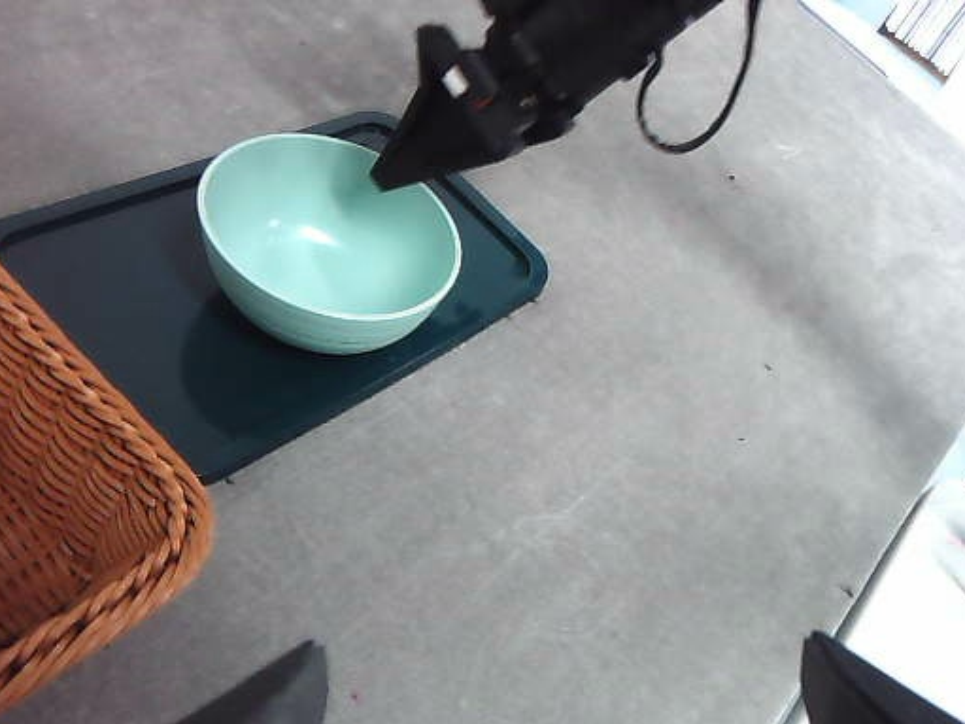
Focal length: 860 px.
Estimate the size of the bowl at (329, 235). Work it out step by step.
Actual span: about 12.2 cm
Edge pixels: (208, 168), (431, 314)
Apparent span = sqrt((431 - 208)^2 + (314 - 168)^2) = 267 px
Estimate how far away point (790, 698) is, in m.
0.43
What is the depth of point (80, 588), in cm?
32.3
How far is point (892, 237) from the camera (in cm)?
73.4
